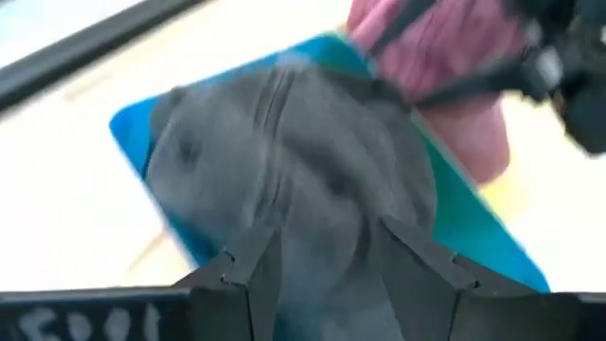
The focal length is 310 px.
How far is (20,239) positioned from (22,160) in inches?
2.06

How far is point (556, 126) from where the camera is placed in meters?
0.40

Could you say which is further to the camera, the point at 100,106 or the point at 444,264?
the point at 100,106

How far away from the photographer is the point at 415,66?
230 mm

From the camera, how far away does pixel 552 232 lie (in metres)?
0.32

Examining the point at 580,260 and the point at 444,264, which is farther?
the point at 580,260

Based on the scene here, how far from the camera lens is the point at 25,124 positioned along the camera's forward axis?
20.7 cm

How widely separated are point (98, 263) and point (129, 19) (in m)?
0.20

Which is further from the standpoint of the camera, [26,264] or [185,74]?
[185,74]

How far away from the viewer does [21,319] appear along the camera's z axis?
3.5cm

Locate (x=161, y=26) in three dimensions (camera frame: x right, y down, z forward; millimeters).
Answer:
(-129, -131, 272)

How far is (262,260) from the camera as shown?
71mm

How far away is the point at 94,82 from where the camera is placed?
0.763 feet

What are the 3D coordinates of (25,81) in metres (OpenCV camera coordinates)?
(-0.197, -0.065, 0.214)

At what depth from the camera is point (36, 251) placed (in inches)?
7.13

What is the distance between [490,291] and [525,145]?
386 mm

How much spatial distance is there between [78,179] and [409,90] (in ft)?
0.80

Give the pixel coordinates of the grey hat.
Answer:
(283, 162)
